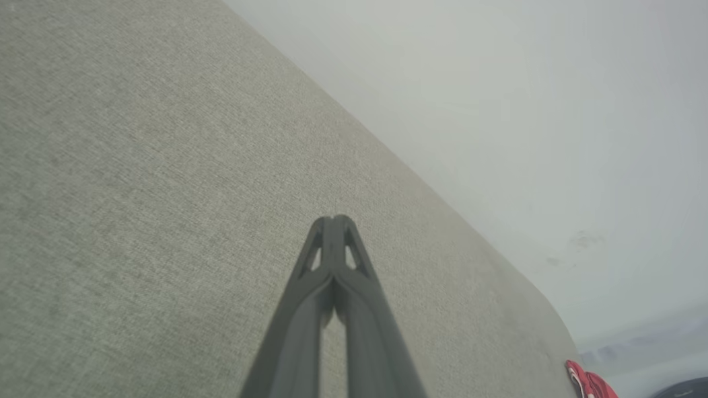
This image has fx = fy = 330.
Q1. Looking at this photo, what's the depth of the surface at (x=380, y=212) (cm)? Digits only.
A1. 33.2

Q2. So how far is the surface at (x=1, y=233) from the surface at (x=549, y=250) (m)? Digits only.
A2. 0.976

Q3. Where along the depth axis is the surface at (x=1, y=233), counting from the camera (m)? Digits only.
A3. 0.127

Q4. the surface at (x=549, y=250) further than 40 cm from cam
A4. Yes.

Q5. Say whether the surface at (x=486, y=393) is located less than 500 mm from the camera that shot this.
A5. Yes.

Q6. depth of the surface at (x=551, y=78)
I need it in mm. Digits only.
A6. 580

